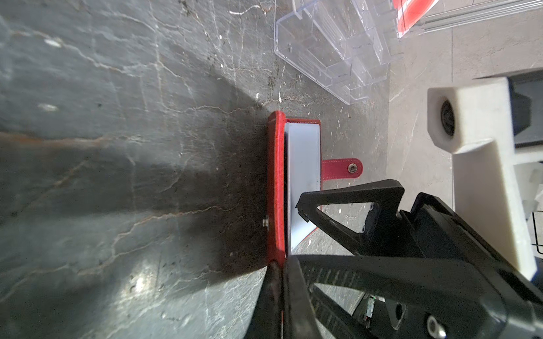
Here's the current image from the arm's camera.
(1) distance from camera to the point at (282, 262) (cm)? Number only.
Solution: 9.5
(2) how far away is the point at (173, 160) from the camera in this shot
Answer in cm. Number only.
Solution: 10.5
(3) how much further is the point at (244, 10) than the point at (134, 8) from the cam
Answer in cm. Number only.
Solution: 4.8
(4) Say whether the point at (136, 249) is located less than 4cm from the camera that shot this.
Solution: No.
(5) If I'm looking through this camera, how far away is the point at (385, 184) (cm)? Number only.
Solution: 17.3
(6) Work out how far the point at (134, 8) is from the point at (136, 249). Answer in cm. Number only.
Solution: 9.0
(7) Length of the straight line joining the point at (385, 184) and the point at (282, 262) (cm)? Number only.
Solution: 11.9
